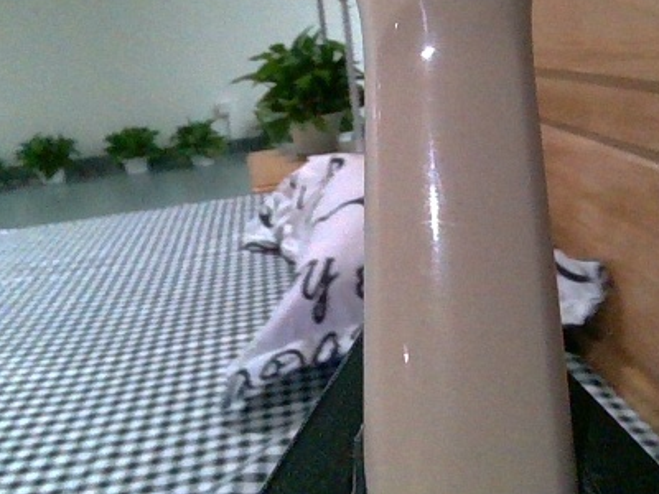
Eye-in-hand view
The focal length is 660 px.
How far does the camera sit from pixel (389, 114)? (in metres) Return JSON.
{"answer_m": 0.086}
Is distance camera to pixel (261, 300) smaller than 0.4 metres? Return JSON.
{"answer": false}
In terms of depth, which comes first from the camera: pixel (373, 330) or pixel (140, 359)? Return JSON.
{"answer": "pixel (373, 330)"}
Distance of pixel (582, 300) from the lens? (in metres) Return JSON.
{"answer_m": 0.711}
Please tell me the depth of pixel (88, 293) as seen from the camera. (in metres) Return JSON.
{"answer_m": 1.189}
